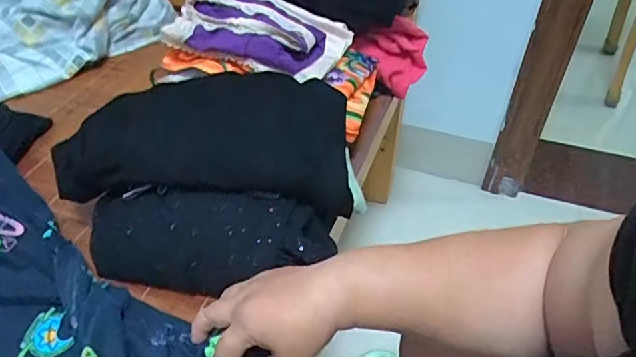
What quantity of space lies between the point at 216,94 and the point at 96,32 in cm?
39.3

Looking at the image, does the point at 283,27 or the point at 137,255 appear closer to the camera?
the point at 137,255

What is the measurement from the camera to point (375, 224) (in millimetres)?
1354

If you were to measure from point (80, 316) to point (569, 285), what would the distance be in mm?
399

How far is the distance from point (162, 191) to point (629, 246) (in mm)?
402

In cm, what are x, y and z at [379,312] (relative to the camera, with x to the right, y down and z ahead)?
(4.7, 10.2, 38.9)

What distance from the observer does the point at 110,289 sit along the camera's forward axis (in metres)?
0.495

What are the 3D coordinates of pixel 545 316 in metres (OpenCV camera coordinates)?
(0.163, 0.099, 0.367)

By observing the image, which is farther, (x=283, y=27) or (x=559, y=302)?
(x=283, y=27)

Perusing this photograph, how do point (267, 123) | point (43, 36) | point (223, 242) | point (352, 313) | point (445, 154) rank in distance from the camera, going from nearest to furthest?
point (352, 313) → point (223, 242) → point (267, 123) → point (43, 36) → point (445, 154)

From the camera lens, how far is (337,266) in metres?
0.404

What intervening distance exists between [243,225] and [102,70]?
500 mm

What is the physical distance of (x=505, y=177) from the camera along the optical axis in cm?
121.3

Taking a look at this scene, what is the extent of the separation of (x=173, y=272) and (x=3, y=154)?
0.296 metres

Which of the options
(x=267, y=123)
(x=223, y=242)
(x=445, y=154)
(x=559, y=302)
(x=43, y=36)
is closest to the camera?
(x=559, y=302)

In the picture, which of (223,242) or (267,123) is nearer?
(223,242)

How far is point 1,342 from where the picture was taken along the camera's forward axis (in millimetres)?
466

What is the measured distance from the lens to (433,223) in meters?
1.330

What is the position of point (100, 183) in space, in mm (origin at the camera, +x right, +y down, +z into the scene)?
(-223, 5, 523)

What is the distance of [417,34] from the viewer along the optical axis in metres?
0.782

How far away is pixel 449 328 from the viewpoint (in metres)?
0.386

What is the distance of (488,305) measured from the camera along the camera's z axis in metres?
0.376

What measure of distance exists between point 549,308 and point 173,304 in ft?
1.132
